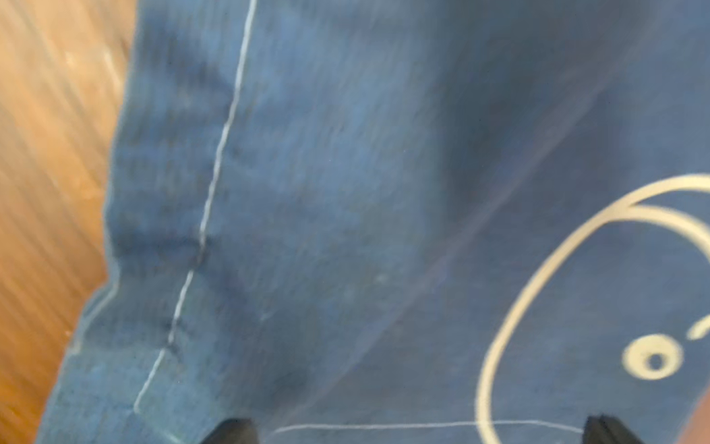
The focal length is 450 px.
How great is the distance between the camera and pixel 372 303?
135mm

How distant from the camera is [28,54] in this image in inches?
3.59

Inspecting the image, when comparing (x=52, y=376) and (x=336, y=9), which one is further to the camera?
(x=52, y=376)

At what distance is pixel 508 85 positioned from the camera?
11.1 centimetres

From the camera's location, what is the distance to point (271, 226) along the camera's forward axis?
11.5 cm

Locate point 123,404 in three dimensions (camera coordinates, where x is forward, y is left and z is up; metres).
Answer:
(0.132, 0.062, -0.045)

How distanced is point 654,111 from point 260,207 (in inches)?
4.61

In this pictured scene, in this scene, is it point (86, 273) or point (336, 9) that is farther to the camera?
point (86, 273)

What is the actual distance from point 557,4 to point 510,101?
0.079ft

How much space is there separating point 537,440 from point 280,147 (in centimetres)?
16.2

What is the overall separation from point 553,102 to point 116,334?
0.13 meters

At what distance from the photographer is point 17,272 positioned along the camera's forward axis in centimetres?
11.1

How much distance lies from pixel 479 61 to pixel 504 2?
1.4 centimetres

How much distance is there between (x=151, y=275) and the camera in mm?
118

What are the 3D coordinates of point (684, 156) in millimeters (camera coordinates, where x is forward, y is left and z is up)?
(139, -108, 20)

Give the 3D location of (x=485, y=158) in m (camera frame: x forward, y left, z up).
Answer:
(0.121, -0.036, 0.016)

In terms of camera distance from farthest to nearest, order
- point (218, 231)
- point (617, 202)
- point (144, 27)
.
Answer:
point (617, 202) > point (218, 231) > point (144, 27)

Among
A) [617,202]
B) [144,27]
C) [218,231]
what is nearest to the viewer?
[144,27]

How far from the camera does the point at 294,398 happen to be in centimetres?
14.6

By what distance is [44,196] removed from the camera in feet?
0.34

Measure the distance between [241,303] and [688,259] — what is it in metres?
0.16

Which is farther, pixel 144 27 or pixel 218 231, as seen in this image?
pixel 218 231

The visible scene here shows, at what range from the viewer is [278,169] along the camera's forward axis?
0.11 meters
